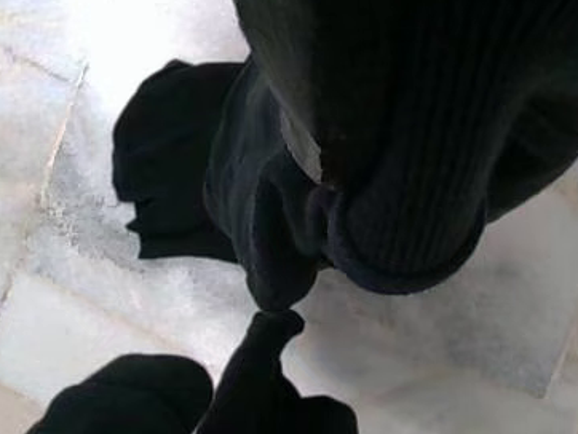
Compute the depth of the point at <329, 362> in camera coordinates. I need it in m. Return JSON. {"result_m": 0.591}
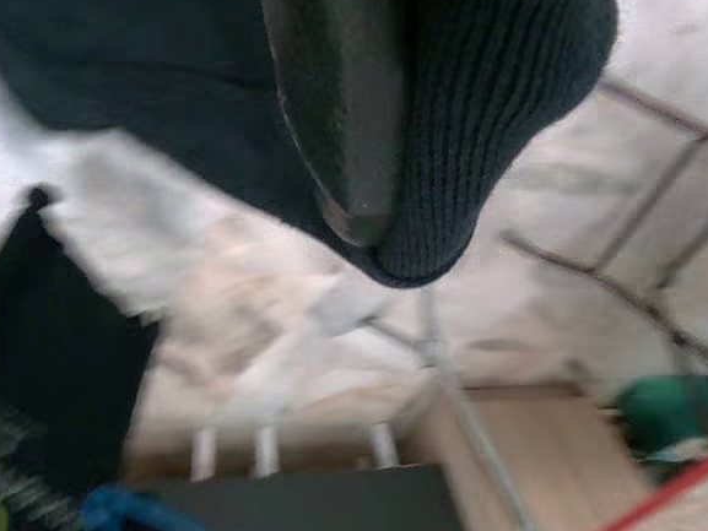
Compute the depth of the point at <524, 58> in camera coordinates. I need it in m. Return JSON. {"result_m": 0.081}
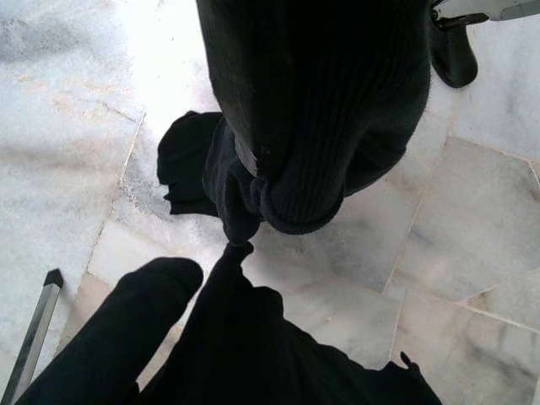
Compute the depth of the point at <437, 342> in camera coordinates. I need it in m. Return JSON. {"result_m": 0.621}
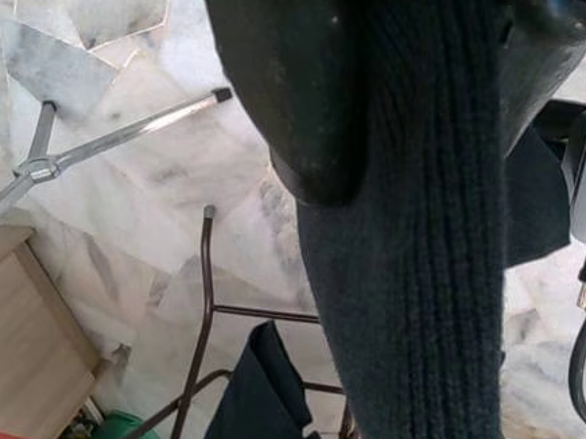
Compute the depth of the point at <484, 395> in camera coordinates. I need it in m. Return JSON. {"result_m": 0.061}
